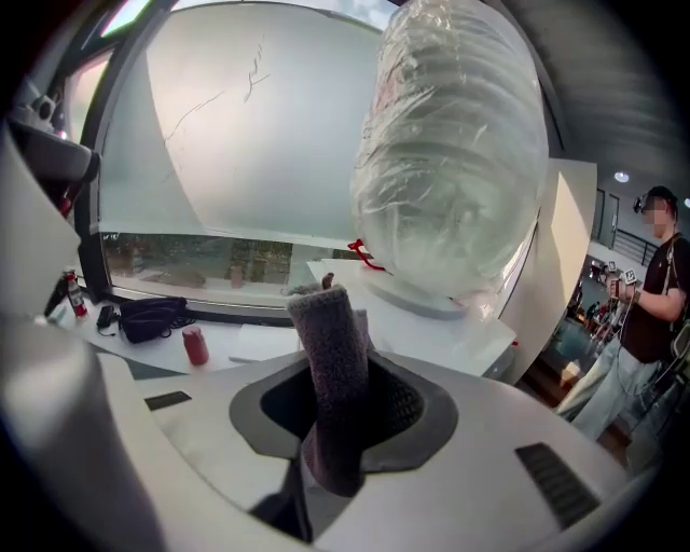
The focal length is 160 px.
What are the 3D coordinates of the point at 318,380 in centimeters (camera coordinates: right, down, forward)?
(-1.5, 5.4, 7.3)

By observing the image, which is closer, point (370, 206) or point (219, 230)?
point (370, 206)

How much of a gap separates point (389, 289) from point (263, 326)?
70.5 cm

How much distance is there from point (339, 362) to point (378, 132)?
210 millimetres

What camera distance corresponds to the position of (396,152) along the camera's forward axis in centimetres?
13.5

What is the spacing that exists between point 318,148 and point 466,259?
70.5 cm

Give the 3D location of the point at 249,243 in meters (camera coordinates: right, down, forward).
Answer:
(-0.466, -0.137, 0.701)

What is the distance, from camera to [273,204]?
0.605 metres

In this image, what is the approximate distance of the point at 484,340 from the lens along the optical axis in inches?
5.98

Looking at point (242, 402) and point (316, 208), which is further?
point (316, 208)

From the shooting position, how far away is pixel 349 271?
26.9cm

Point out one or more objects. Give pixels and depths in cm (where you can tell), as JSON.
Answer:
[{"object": "person", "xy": [643, 291]}, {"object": "bottle", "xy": [195, 346]}, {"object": "grey cloth", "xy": [334, 373], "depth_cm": 7.2}]

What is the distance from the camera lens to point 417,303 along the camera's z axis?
17.9 cm

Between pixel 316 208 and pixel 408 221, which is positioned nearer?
pixel 408 221

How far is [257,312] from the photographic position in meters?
0.711

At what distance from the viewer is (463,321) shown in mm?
181

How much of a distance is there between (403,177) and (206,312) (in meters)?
0.878

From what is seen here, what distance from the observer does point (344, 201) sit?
27.39 inches
